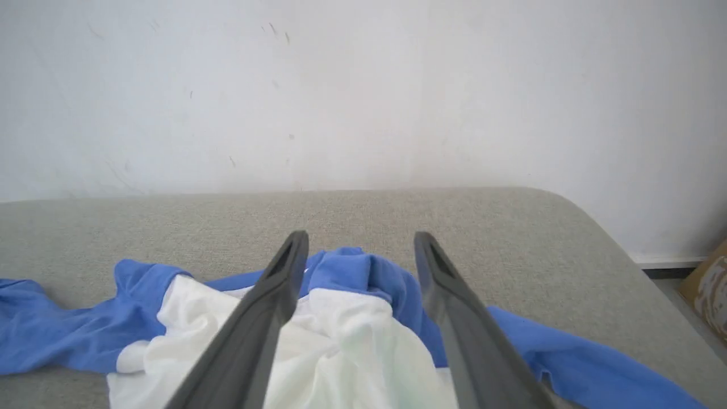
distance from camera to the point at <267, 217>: 360 mm
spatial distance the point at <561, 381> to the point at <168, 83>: 599 mm
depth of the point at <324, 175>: 525 mm
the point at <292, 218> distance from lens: 356 mm
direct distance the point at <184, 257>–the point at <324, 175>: 274 mm
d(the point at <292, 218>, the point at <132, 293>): 174 mm
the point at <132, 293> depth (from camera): 223 mm
